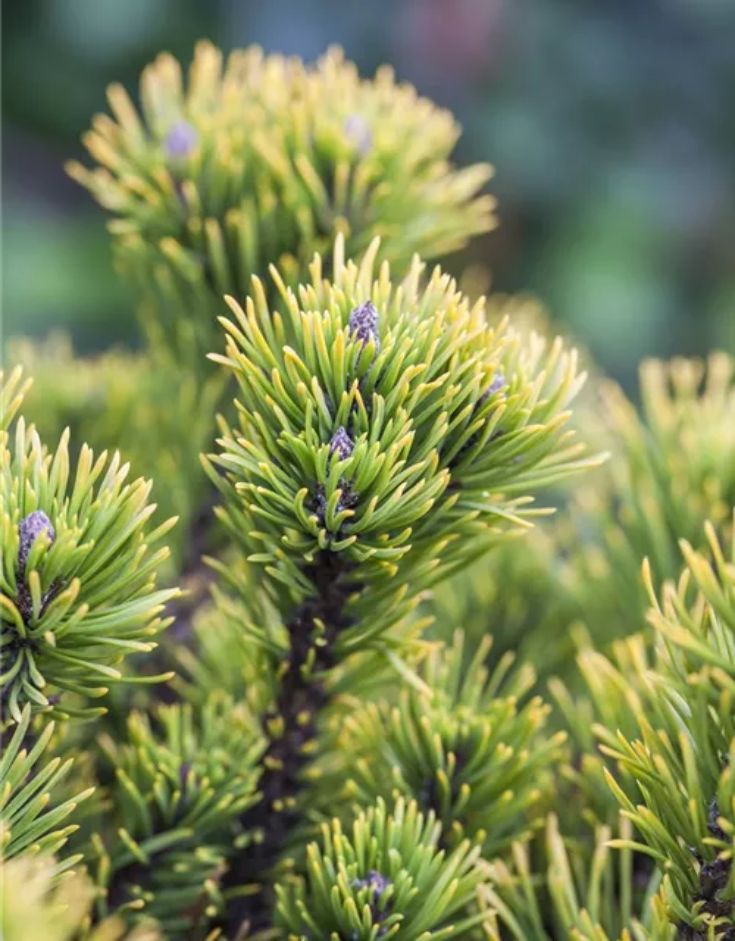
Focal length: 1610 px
Measured from the camera, the pine branch seen at (293, 732) is 27.7 cm away.
In terms of distance to the camera, between the purple pine bud seen at (33, 534) and the pine sprig seen at (269, 175) the larger belongs to the pine sprig.
In this image, the depth of the spot at (343, 455) is roughly 24.5 cm.
Checking the spot at (152, 250) against the spot at (59, 665), the one with less depth is the spot at (59, 665).
The pine branch seen at (293, 732) lies at a distance from the pine sprig seen at (269, 175) of about 10.4 cm.
The distance from the camera to the spot at (312, 228) is 30.5 cm.
